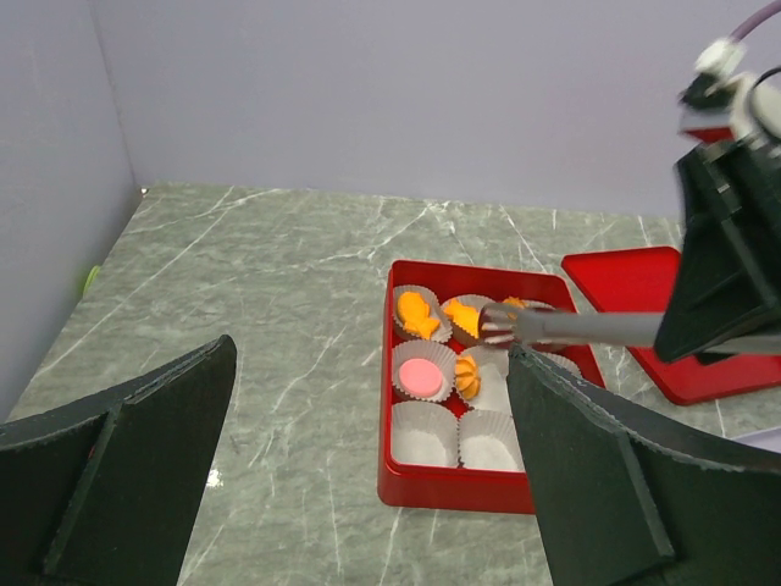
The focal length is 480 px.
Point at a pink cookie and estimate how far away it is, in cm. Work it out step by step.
Pixel: (419, 372)
Opposite edges: (399, 377), (442, 377)
Apparent size = 442 - 399 = 43 px
Physical size ≈ 4.3 cm
Distance from the camera = focal length × physical size / apparent size = 480 × 4.3 / 43 = 48.0 cm
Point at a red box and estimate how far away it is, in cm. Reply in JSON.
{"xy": [424, 487], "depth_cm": 36.6}
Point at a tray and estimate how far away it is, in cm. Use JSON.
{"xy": [632, 280], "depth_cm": 65.4}
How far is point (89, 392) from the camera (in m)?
0.438
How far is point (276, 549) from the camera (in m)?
0.357
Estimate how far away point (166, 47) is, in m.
0.599
